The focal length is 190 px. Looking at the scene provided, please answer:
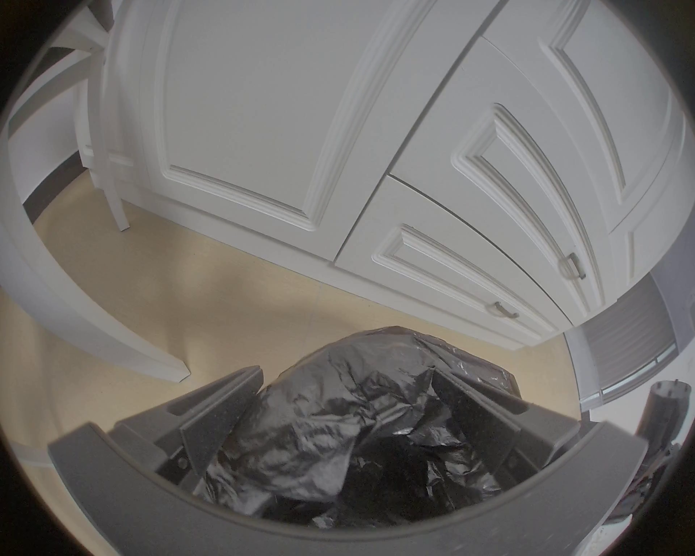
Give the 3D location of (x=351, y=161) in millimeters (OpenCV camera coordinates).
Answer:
(5, -133, 194)

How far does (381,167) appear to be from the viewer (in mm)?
193

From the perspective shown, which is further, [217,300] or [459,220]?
[217,300]

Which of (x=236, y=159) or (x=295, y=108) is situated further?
(x=236, y=159)

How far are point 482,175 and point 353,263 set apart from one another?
0.767ft

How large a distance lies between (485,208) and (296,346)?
0.36 m

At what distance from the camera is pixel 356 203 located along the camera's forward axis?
236mm

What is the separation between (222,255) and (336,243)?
24.3 cm

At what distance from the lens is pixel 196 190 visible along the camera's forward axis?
24.0cm

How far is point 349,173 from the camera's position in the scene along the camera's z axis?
0.673 ft

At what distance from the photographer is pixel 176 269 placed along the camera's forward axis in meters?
0.28

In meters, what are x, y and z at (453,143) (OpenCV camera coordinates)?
(0.112, -0.142, 0.154)

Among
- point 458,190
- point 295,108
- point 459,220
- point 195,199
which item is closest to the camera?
point 295,108

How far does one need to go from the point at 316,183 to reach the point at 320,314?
237 millimetres

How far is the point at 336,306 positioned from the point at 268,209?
0.23 meters

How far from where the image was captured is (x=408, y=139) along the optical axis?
163 millimetres

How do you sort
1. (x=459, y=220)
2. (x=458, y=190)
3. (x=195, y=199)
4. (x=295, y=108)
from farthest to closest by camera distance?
(x=195, y=199) > (x=459, y=220) > (x=458, y=190) > (x=295, y=108)

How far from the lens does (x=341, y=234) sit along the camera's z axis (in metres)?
0.28

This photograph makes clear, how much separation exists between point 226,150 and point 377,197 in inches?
8.35

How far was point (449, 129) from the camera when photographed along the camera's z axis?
14.4cm

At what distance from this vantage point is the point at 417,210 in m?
0.23

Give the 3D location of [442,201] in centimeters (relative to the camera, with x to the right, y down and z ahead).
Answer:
(11.9, -9.6, 21.0)

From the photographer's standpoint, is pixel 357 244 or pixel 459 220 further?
pixel 357 244
